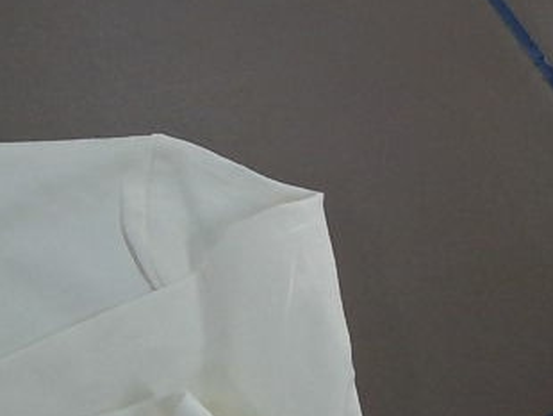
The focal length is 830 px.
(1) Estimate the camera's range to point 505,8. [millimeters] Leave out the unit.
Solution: 433
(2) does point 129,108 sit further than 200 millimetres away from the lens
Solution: yes
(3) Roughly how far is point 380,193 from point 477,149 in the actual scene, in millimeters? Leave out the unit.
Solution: 57
